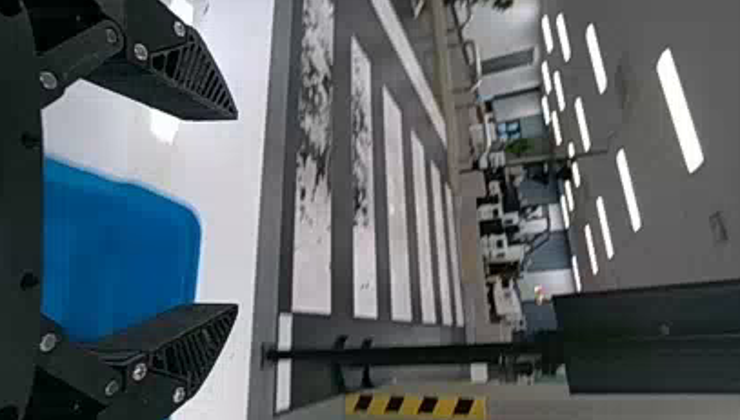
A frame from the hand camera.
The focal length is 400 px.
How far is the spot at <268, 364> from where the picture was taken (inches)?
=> about 65.7 inches
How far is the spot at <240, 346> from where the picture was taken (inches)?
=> about 19.6 inches
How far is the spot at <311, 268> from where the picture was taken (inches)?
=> about 83.9 inches
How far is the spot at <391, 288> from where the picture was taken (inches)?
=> about 129.0 inches
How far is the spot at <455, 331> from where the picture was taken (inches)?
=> about 215.8 inches
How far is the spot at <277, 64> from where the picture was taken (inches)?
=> about 82.5 inches
